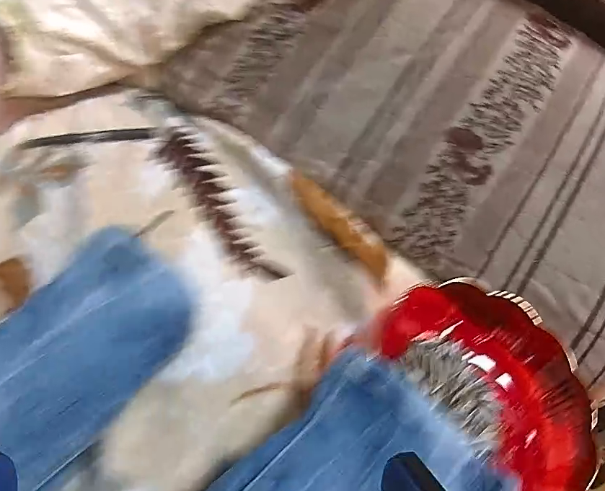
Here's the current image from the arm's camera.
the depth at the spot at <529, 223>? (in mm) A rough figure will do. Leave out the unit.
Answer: 361
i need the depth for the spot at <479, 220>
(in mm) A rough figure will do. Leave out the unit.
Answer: 380
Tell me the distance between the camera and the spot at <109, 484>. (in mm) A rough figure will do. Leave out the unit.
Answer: 175
